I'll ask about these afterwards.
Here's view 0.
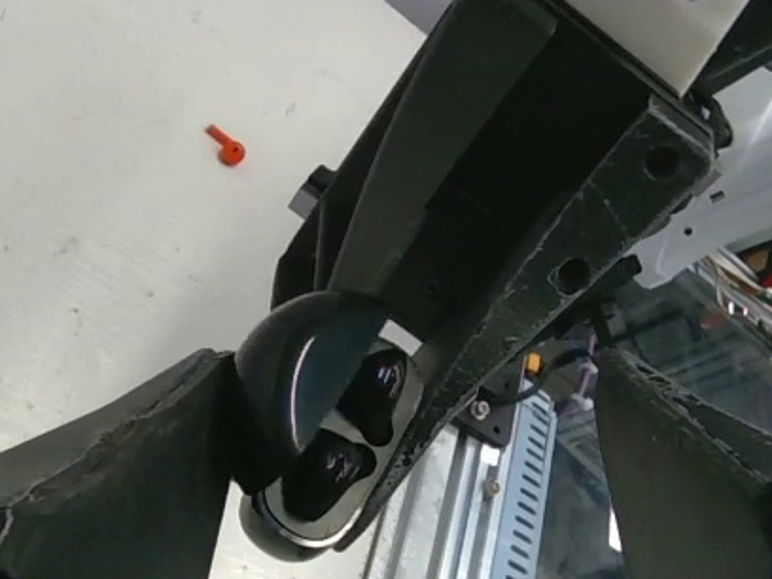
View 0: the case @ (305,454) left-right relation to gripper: left
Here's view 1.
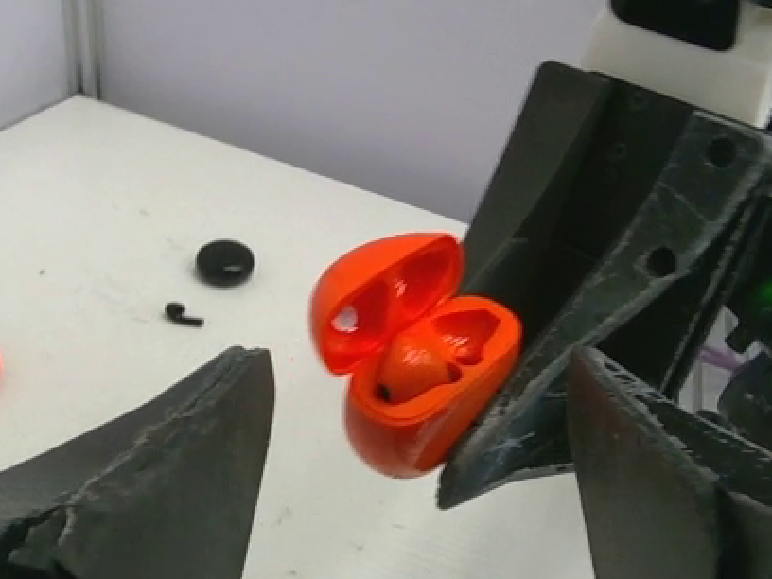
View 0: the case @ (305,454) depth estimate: 5 in
